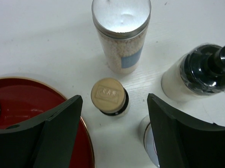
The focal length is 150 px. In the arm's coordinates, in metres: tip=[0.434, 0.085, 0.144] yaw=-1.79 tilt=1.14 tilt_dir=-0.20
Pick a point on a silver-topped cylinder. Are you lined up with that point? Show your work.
Silver-topped cylinder: at (121, 13)
Spot straight below the gripper: (114, 98)
Gap right in the image: about 0.009 m
Gap up in the image: about 0.076 m
Image right, in the arm's axes = (cos(yaw), sin(yaw)) = (cos(-1.79), sin(-1.79)) = (-0.217, -0.976)
Image up, in the arm's axes = (-sin(yaw), cos(yaw)) = (0.976, -0.217)
Move = gap right * image right + gap up * image up = 0.009 * (-0.217, -0.976) + 0.076 * (0.976, -0.217) = (0.072, -0.025) m
Goal = tip + move = (0.434, 0.085) + (0.072, -0.025) = (0.506, 0.060) m
Distance to move = sqrt(0.072^2 + (-0.025)^2) = 0.076 m
Lined up (within 0.02 m)? 0.076 >= 0.02, so no
